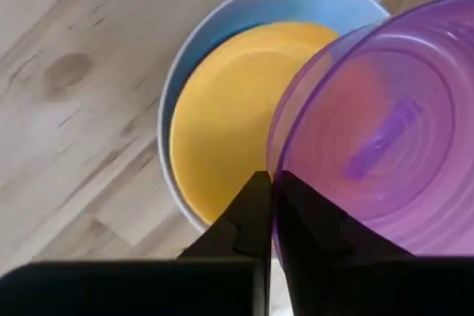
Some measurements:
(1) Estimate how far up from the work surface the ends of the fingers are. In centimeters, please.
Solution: about 13.7 cm
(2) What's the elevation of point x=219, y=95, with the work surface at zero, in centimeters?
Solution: about 5.8 cm
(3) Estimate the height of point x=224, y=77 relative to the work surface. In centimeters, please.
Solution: about 5.8 cm
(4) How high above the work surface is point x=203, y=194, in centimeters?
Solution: about 6.2 cm
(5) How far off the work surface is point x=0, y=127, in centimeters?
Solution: about 0.0 cm
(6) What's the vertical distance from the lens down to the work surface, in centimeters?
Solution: about 23.5 cm
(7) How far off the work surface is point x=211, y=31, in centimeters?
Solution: about 5.6 cm
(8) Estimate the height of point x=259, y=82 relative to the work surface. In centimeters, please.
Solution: about 5.3 cm
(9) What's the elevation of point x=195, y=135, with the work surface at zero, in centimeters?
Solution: about 6.3 cm
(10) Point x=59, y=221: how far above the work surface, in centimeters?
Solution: about 0.0 cm
